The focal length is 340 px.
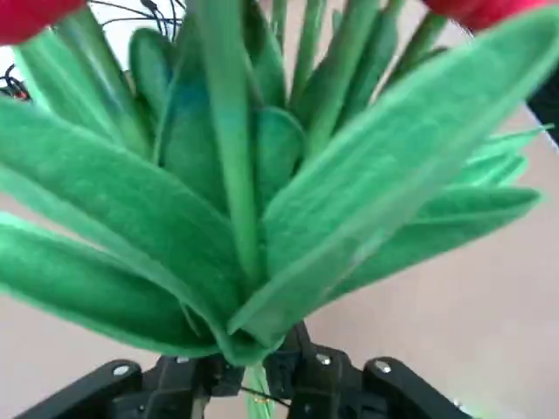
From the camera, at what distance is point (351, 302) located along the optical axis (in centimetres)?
66.6

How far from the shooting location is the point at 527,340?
717 millimetres

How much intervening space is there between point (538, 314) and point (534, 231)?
182mm

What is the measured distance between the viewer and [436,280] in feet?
2.30

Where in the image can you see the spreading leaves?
(237, 193)

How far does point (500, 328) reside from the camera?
2.329ft

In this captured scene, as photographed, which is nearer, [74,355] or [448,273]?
[74,355]

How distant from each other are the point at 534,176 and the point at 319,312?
596mm

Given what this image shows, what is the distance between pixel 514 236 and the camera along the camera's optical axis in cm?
74.5

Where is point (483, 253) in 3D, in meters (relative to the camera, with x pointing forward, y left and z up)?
(0.727, -0.436, -0.088)

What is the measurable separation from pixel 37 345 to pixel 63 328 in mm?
46

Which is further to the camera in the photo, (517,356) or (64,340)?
(517,356)

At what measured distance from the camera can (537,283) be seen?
2.425 ft

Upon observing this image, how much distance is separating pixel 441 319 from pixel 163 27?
82.9 centimetres

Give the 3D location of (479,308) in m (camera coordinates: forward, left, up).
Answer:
(0.708, -0.416, -0.202)

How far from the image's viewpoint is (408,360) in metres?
0.67

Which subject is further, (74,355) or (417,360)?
(417,360)

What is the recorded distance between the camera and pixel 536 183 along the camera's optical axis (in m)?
0.77
